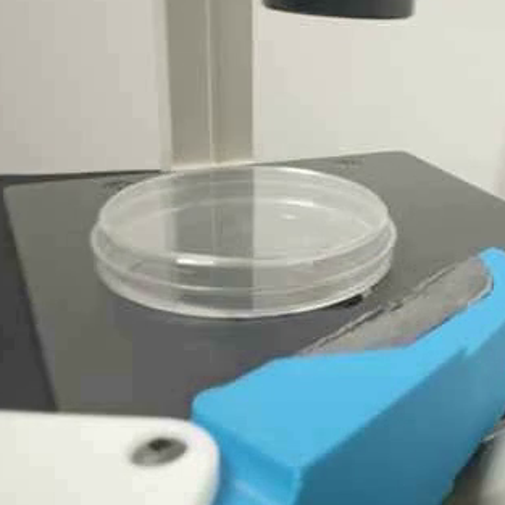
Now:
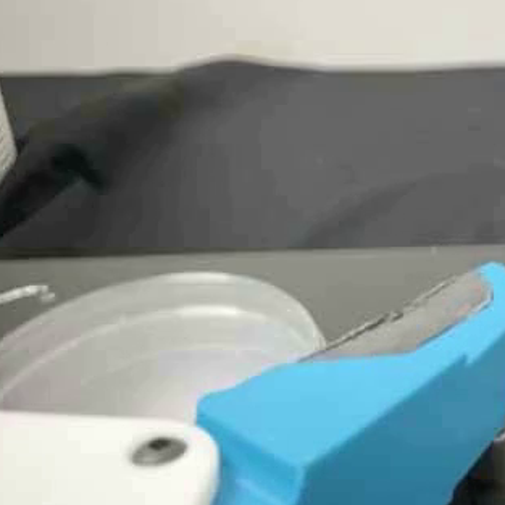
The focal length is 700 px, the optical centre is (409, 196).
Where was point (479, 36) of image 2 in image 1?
[111, 129]
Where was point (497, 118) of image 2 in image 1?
hidden
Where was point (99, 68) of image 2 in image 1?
out of view
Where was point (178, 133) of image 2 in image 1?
out of view
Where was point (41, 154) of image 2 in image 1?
out of view
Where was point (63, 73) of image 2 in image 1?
out of view
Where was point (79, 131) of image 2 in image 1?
out of view
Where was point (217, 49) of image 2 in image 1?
out of view
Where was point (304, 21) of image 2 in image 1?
out of view
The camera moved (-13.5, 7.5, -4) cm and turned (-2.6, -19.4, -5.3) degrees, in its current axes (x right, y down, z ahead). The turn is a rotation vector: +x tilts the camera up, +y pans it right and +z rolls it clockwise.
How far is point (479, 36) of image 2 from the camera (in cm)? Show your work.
In image 1: (111, 129)
Lens distortion: small
Without the rotation = (111, 129) rotated by (2.6, 19.4, 5.3) degrees = (371, 88)
Parallax in x = 371 − 479 = -108 px
Pixels from centre = 371 − 409 = -38 px
Depth = (focal length × move right − pixels from centre × move ahead) ÷ parallax = (700 × (-13.5) − (-38) × (-4)) ÷ (-108) = (-9450 − 152) ÷ (-108) = -9602 ÷ (-108) = 88.9 cm
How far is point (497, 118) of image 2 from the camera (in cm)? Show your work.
In image 1: hidden, so can't triangulate
Depth by eye ≈ 70.5 cm
